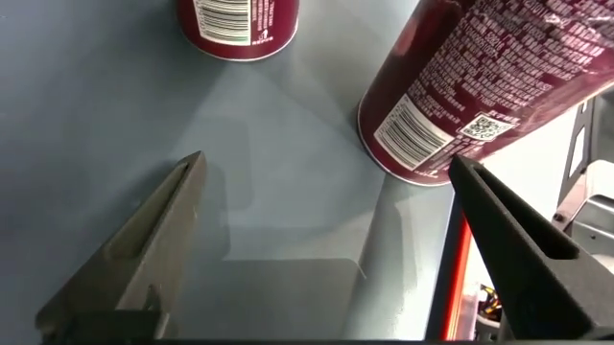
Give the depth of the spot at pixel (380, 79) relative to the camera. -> The spot at pixel (380, 79) is at a depth of 13.7 cm.
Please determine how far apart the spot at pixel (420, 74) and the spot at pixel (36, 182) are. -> The 3D distance between the spot at pixel (420, 74) and the spot at pixel (36, 182) comes to 15.9 cm.
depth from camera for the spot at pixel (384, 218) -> Measured from the camera, the spot at pixel (384, 218) is 14.4 cm away.
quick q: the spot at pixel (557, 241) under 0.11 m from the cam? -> yes
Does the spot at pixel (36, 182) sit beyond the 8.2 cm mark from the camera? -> yes
